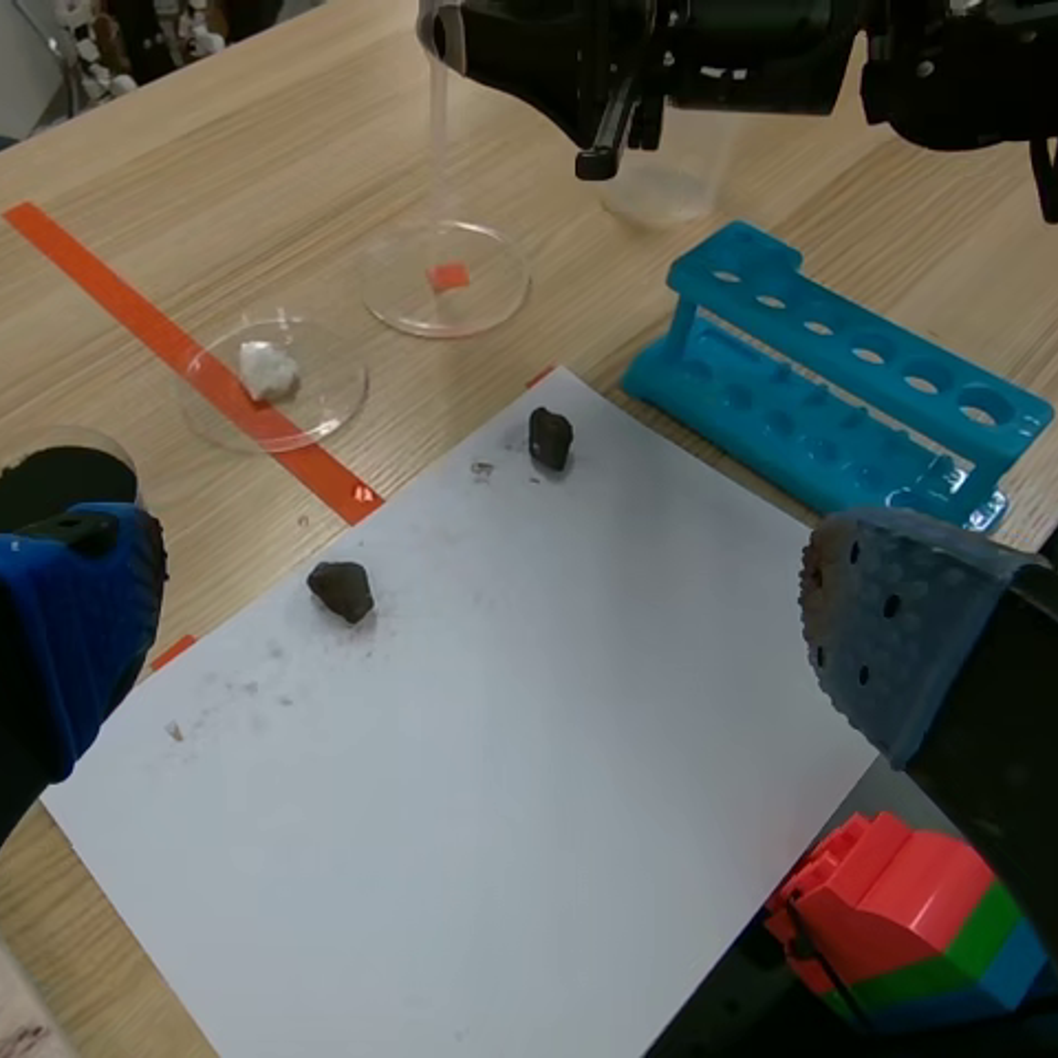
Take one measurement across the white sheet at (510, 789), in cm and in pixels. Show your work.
True size ≈ 21.1 cm
Endpoints: (329, 549), (676, 1008)
Size in the image = sqrt((676 - 329)^2 + (1008 - 549)^2) = 575 px
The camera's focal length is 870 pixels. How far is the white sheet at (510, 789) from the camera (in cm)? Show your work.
Distance = focal length * true size / size in the image = 870 * 21.1 / 575 = 31.9 cm
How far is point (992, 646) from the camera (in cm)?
8.2
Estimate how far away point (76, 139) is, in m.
0.565
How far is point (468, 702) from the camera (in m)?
0.330
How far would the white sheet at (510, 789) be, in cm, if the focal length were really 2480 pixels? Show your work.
Distance = focal length * true size / size in the image = 2480 * 21.1 / 575 = 91.0 cm
